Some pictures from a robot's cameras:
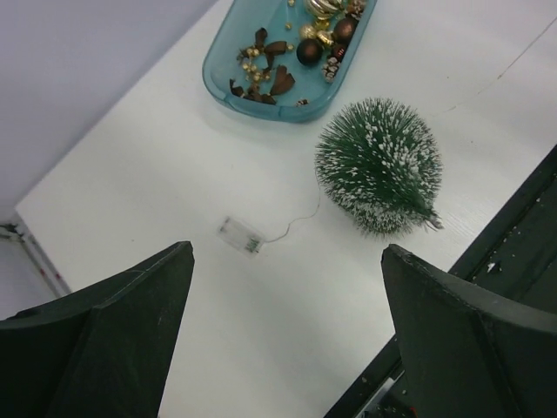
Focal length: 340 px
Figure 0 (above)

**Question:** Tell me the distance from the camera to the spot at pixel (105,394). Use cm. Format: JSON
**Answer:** {"result_cm": 8.1}

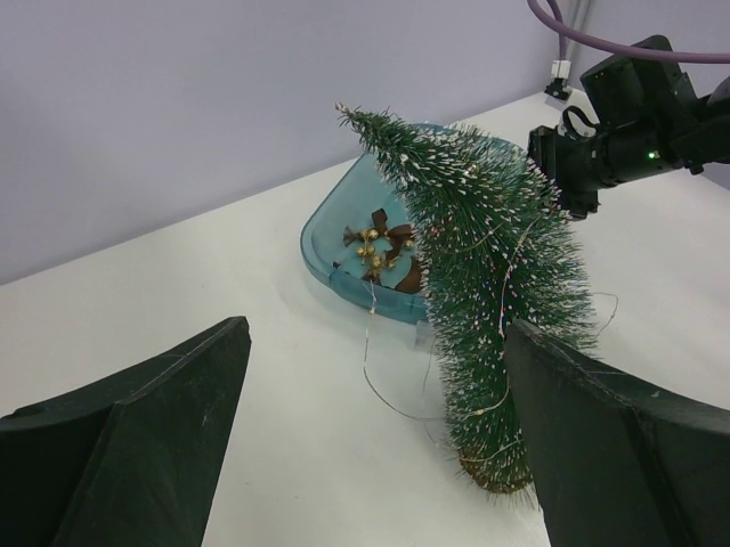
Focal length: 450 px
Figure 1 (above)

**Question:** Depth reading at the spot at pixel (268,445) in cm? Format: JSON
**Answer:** {"result_cm": 47.4}

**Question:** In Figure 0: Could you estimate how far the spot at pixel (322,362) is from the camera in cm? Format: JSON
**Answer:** {"result_cm": 49.1}

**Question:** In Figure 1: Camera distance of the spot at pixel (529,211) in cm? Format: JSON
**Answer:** {"result_cm": 22.0}

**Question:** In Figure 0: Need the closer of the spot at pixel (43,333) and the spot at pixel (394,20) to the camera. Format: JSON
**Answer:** {"result": "spot at pixel (43,333)"}

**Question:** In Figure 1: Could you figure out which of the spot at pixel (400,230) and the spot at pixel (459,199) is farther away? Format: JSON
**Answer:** {"result": "spot at pixel (400,230)"}

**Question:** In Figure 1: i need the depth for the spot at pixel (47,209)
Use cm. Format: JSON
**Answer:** {"result_cm": 61.6}

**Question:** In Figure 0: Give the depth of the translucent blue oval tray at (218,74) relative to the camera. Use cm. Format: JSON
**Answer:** {"result_cm": 61.4}

